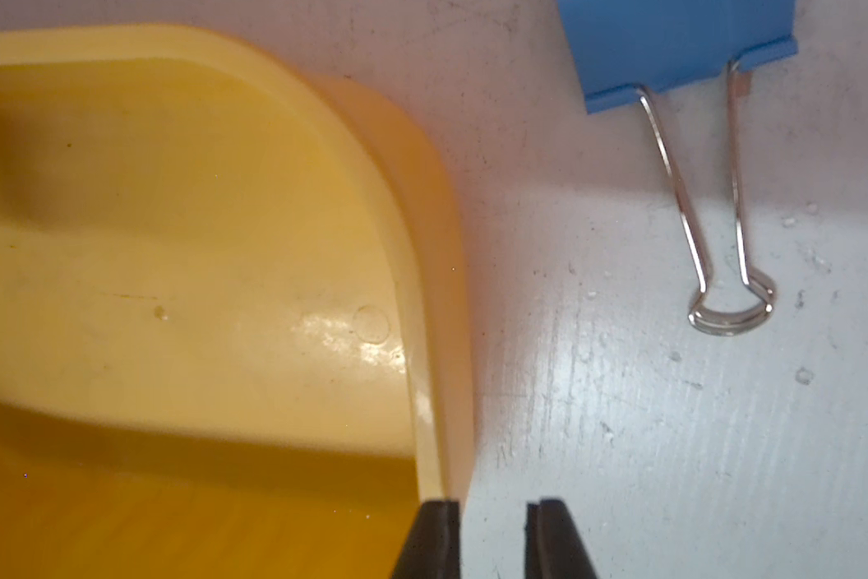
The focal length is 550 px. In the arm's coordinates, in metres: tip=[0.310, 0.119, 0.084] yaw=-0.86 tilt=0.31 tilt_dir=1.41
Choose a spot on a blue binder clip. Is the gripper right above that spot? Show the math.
Blue binder clip: at (682, 7)
Spot straight below the gripper: (563, 342)
Error right in the picture ~ 0.026 m
Error up in the picture ~ 0.086 m
Picture right, in the arm's axes = (cos(yaw), sin(yaw)) = (cos(-0.86), sin(-0.86)) = (0.652, -0.758)
Picture up, in the arm's axes = (-sin(yaw), cos(yaw)) = (0.758, 0.652)
Move = error right * picture right + error up * picture up = 0.026 * (0.652, -0.758) + 0.086 * (0.758, 0.652) = (0.082, 0.036) m
Target = tip + move = (0.310, 0.119) + (0.082, 0.036) = (0.392, 0.155) m
Distance to move = sqrt(0.082**2 + 0.036**2) = 0.090 m
Lined up (within 0.02 m)? 0.090 >= 0.02, so no
